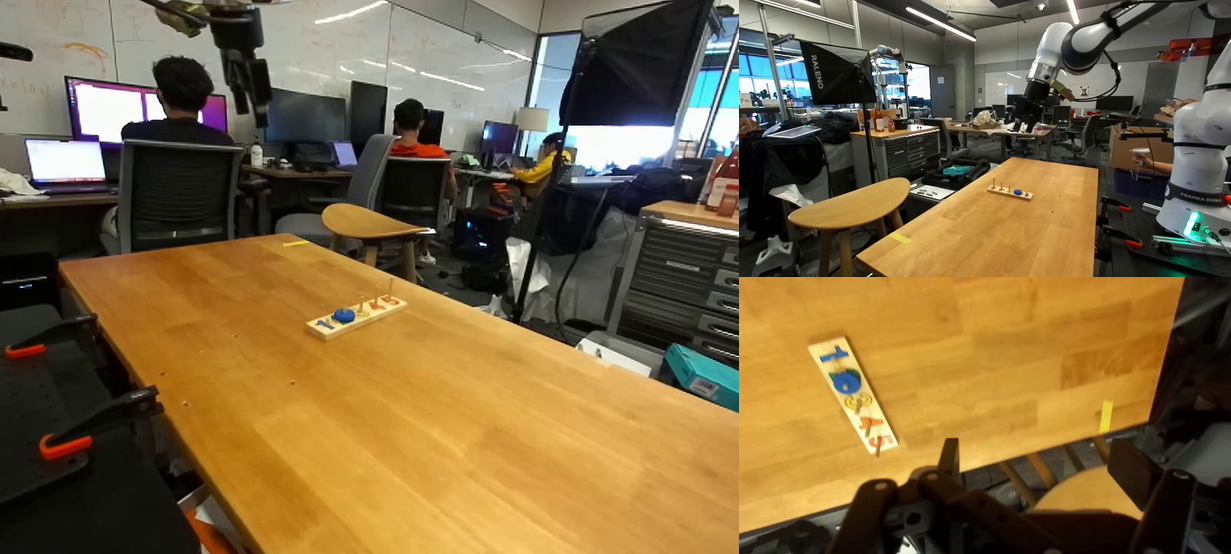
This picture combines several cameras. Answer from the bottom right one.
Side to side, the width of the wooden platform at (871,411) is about 5.9 cm.
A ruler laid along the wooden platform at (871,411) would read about 21.3 cm.
